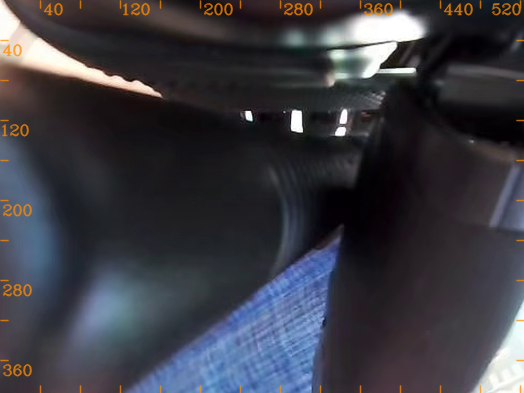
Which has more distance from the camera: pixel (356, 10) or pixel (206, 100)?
Pixel (206, 100)

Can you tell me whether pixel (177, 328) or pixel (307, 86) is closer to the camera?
Pixel (177, 328)

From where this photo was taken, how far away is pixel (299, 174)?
Roughly 6.2 cm

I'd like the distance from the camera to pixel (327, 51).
Roughly 5.1 cm

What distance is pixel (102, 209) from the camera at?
Roughly 4.1 cm

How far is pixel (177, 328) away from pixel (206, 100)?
Roughly 4.1 cm

